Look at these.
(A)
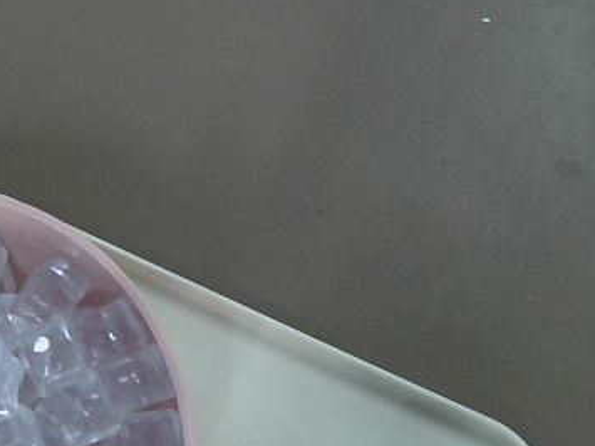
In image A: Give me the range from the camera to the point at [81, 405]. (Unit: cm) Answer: about 28.3 centimetres
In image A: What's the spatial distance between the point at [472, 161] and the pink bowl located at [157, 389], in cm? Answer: about 18.6 centimetres
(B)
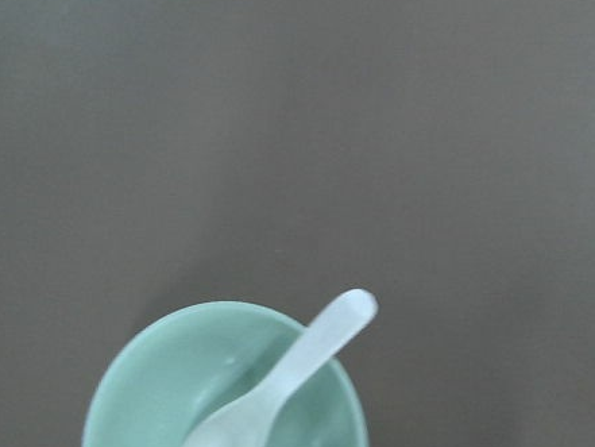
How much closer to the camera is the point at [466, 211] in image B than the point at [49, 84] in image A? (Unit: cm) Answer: 5.9 centimetres
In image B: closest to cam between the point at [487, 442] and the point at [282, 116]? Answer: the point at [487, 442]
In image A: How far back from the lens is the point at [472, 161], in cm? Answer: about 37.2 centimetres
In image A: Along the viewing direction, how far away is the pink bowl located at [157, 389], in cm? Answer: about 27.1 centimetres
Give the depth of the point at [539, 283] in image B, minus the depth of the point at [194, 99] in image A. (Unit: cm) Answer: -7.4 centimetres
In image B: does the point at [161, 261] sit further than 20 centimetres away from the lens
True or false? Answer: true
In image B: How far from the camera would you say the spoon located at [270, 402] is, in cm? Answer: about 30.9 centimetres
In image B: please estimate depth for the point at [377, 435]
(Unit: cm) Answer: about 30.5 centimetres
